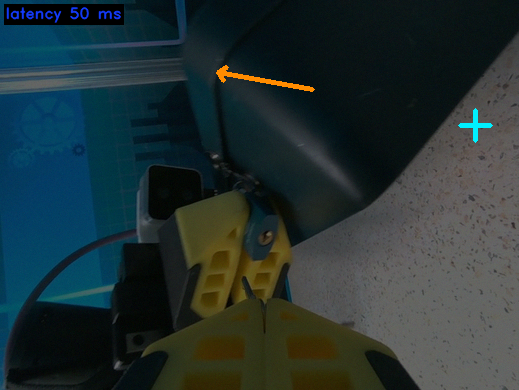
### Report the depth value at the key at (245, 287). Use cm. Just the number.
16.0

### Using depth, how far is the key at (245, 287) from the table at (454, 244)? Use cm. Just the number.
15.3

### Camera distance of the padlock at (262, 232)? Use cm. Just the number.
14.3

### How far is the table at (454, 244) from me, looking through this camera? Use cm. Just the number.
21.7

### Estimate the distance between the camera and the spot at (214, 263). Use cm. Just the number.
15.0

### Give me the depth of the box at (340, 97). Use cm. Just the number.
9.3

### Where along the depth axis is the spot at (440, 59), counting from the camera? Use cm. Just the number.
9.1

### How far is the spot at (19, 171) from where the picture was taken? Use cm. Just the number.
70.6

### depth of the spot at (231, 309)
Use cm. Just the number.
8.3

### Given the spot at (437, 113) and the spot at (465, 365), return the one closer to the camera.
spot at (437, 113)

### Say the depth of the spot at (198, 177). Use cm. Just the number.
24.3

